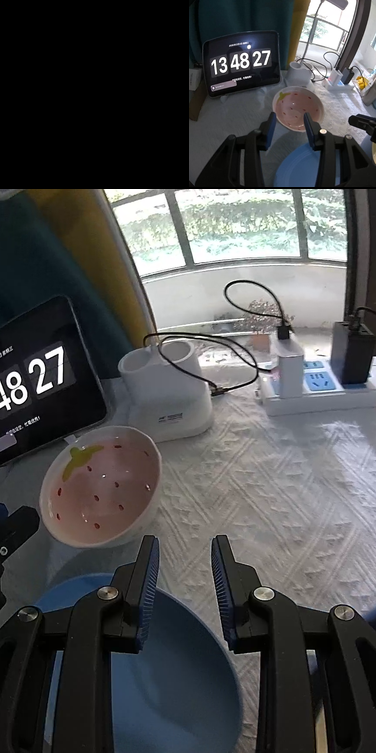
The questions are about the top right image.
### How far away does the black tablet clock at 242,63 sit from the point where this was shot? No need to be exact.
225 mm

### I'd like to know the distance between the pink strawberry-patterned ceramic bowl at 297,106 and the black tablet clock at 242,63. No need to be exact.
200 mm

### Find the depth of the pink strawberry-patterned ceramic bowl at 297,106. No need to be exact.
243 mm

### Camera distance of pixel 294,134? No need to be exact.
196 mm

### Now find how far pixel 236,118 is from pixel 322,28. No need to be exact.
2068 mm

